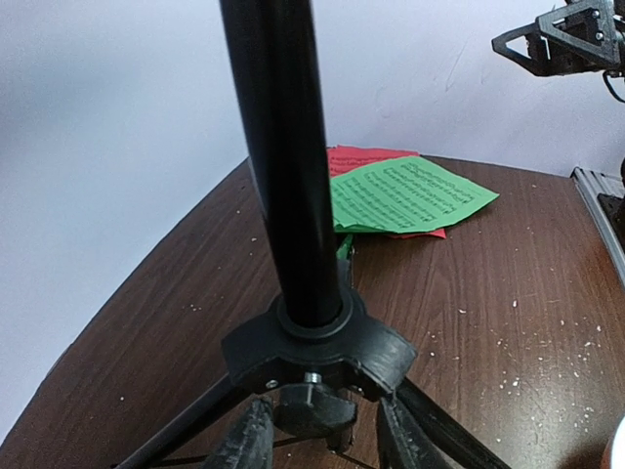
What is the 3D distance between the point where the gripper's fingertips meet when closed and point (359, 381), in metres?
0.01

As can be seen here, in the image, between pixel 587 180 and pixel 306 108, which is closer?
pixel 306 108

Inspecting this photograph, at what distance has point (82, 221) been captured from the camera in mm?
356

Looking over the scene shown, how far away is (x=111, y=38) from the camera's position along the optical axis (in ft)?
1.09

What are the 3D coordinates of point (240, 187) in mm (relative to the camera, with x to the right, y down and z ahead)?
(-152, -107, 597)

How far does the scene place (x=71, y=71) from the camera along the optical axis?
0.960 feet

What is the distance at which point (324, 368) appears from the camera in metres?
0.10

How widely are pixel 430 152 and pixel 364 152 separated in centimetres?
15.8

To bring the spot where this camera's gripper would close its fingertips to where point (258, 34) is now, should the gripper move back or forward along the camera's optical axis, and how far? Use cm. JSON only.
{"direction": "back", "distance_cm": 4.2}

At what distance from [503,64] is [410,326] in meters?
0.53

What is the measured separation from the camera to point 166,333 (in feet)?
1.15

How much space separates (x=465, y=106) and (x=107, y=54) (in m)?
0.64

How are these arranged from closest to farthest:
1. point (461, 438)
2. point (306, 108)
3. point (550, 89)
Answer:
point (306, 108)
point (461, 438)
point (550, 89)

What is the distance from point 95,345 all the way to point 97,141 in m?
0.27

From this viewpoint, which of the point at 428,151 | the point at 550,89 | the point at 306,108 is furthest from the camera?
the point at 428,151

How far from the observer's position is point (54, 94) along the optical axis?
0.917ft

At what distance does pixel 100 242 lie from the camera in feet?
1.27

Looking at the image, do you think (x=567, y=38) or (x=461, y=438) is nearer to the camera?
(x=461, y=438)

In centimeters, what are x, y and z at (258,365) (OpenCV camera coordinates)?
(-2.1, 4.0, 10.1)

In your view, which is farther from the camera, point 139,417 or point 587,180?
point 587,180

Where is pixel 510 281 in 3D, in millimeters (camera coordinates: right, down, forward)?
(232, 46, 357)

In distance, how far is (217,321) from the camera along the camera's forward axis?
0.36m

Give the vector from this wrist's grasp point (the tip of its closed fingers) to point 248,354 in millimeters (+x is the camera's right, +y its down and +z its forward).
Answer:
(-26, -15, 11)

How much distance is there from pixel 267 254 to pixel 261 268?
0.088ft

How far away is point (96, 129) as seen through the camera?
0.35 meters

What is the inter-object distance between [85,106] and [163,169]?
0.17 m

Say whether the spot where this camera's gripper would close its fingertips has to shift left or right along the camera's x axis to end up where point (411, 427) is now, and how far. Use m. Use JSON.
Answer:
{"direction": "right", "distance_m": 0.022}
